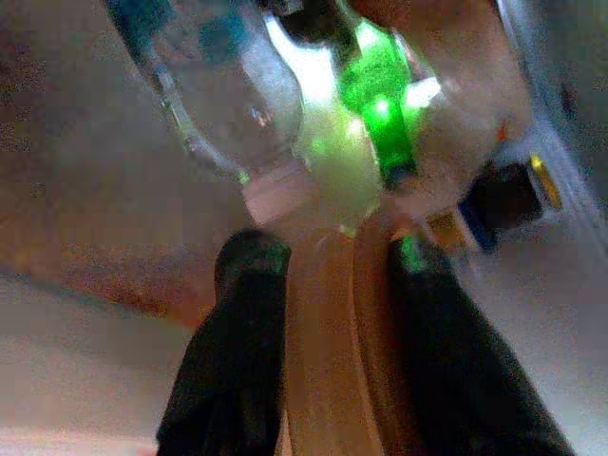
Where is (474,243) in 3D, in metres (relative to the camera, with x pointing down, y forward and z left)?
(0.016, 0.402, -0.176)

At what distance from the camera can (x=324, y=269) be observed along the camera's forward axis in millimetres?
77

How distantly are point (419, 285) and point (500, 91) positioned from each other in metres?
0.30

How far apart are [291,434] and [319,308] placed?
0.87 inches

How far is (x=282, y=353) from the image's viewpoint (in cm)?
6.4

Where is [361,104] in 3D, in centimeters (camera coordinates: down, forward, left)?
(-10.4, 32.5, -4.6)

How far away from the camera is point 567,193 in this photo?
422 millimetres

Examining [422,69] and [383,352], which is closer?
[383,352]

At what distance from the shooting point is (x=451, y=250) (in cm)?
41.7

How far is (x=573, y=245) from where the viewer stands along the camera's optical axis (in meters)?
0.40

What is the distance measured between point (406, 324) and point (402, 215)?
0.118 feet

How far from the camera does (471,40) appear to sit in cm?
27.8

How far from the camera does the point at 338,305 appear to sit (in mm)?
71

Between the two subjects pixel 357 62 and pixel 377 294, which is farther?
pixel 357 62

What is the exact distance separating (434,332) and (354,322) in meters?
0.01

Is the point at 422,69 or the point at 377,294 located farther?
the point at 422,69

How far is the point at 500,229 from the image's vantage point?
41.6 cm
